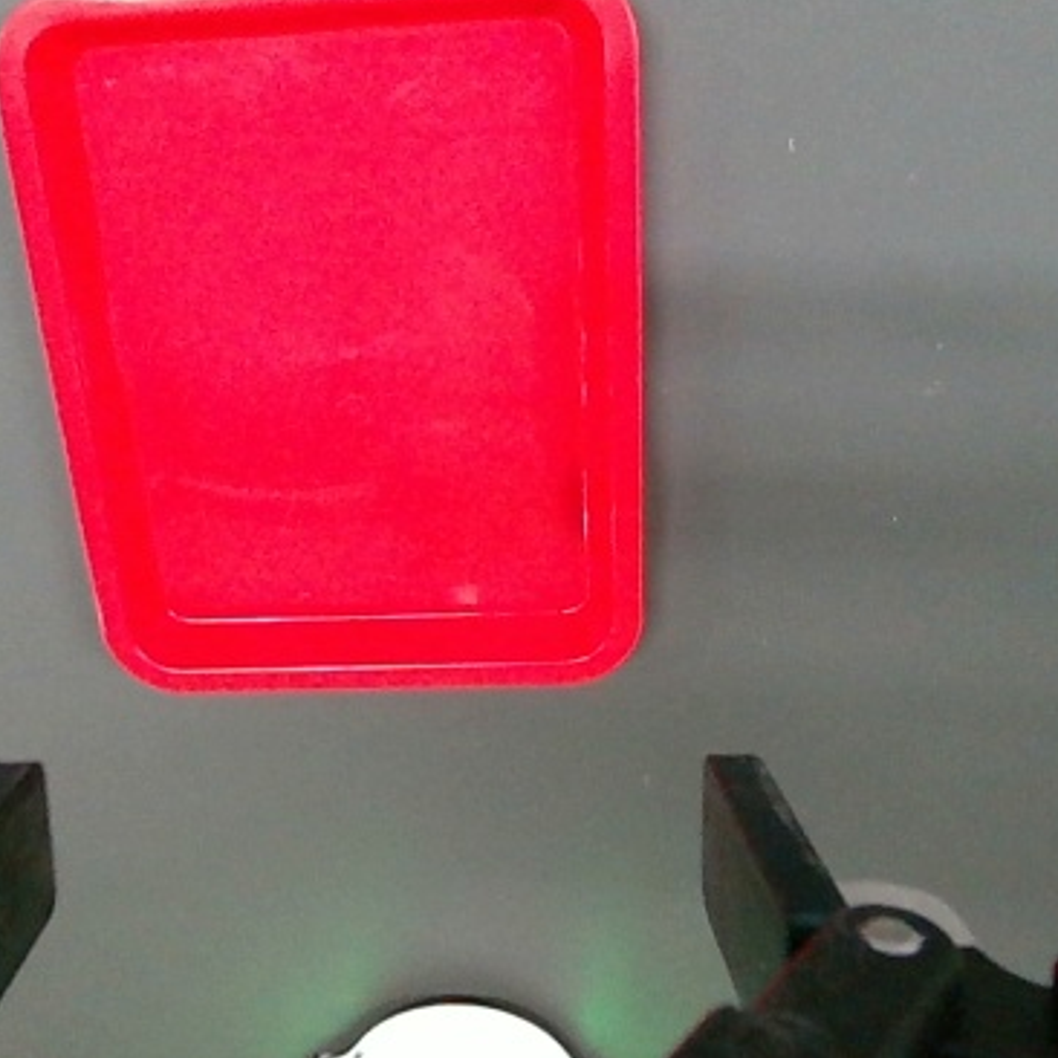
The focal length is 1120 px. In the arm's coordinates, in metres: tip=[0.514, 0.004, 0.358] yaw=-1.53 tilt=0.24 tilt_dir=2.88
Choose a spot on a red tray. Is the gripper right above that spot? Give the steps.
Red tray: pixel (39, 281)
Where the gripper would land: (484, 291)
Gap right in the image ≈ -0.195 m
Gap up in the image ≈ 0.012 m
Image right, in the arm's axes = (cos(yaw), sin(yaw)) = (cos(-1.53), sin(-1.53)) = (0.041, -0.999)
Image up, in the arm's axes = (-sin(yaw), cos(yaw)) = (0.999, 0.041)
Move = gap right × image right + gap up × image up = -0.195 × (0.041, -0.999) + 0.012 × (0.999, 0.041) = (0.004, 0.195) m
Goal = tip + move = (0.514, 0.004) + (0.004, 0.195) = (0.518, 0.199) m
Distance to move = √(0.004² + 0.195²) = 0.195 m
Lined up (within 0.02 m)? 0.195 ≥ 0.02, so no
